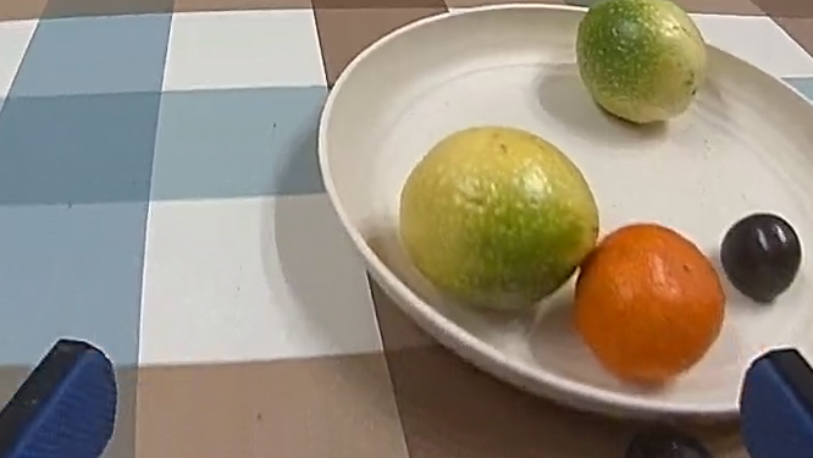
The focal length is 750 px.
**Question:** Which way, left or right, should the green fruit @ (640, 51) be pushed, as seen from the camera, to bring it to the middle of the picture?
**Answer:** Left

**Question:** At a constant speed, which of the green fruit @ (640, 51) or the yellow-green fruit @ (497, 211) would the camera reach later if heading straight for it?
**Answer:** The green fruit

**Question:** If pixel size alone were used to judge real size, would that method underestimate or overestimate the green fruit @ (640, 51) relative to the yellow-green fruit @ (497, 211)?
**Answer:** Underestimate

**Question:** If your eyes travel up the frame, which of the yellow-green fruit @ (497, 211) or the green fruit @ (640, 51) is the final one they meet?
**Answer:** The green fruit

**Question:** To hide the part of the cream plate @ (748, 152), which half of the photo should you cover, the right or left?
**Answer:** Right

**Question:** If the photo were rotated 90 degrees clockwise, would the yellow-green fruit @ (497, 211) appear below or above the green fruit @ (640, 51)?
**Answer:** Above

